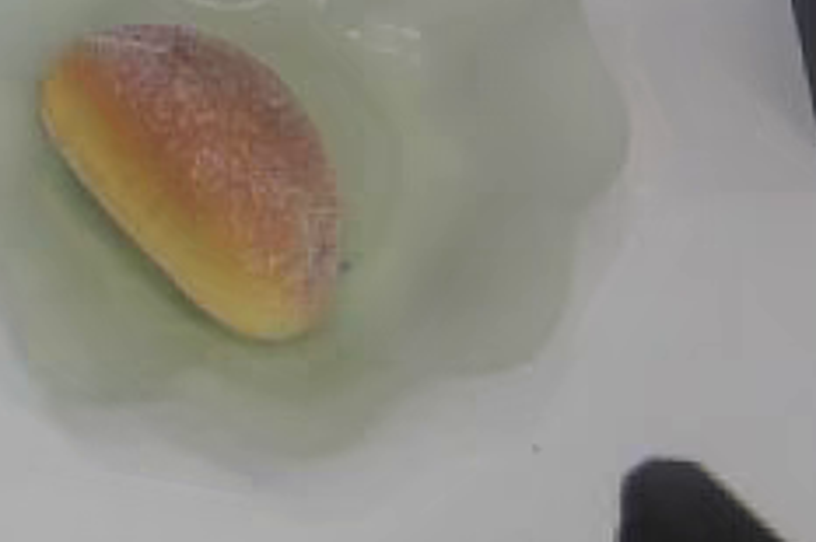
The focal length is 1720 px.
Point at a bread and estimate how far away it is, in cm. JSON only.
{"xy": [187, 138], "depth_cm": 51.0}
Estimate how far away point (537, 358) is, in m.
0.559
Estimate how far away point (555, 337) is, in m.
0.562
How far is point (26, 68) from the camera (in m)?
0.553
